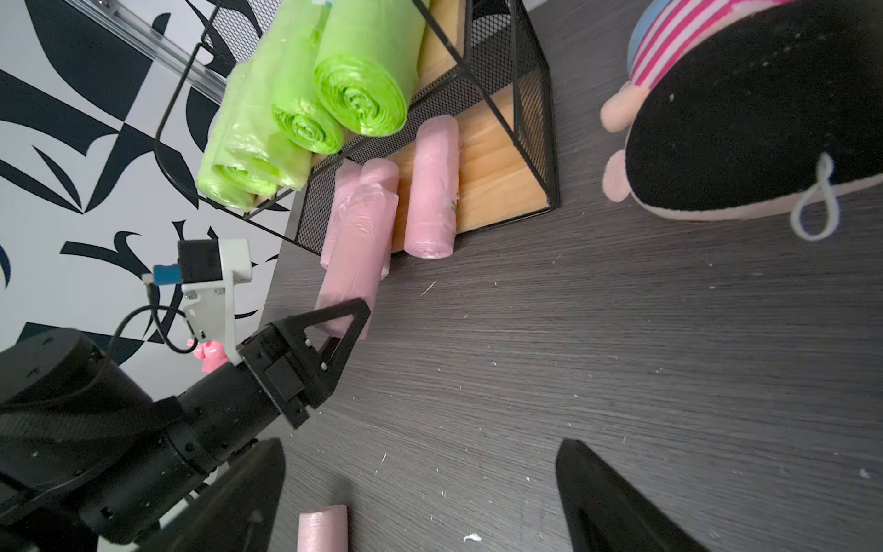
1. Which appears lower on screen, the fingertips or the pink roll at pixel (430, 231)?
the fingertips
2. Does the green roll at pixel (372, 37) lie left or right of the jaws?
left
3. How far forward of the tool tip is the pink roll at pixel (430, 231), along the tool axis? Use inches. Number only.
8.8
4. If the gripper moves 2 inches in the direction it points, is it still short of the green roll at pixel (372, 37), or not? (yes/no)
yes
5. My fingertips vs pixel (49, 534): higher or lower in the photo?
higher
